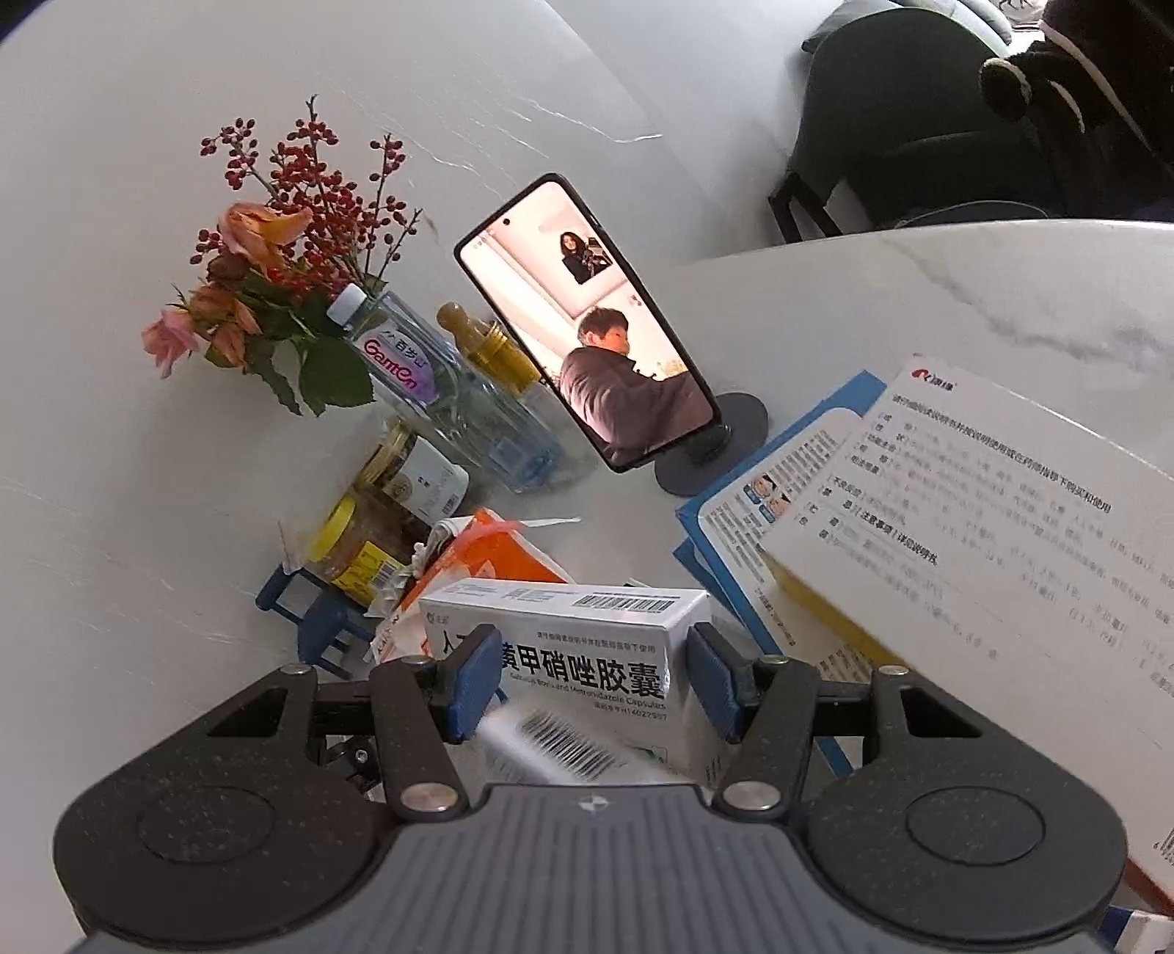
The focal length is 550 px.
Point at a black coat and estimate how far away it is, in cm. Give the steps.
Location: (633, 412)
Endpoints: (608, 350), (662, 445)
Span in the image = √((662 − 608)² + (445 − 350)²) = 109 px
Actual span ≈ 6.2 cm
Depth = focal length × actual span / span in the image = 550 × 6.2 / 109 = 31.3 cm
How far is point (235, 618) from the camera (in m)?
0.484
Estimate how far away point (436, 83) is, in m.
0.486
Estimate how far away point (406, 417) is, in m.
0.491
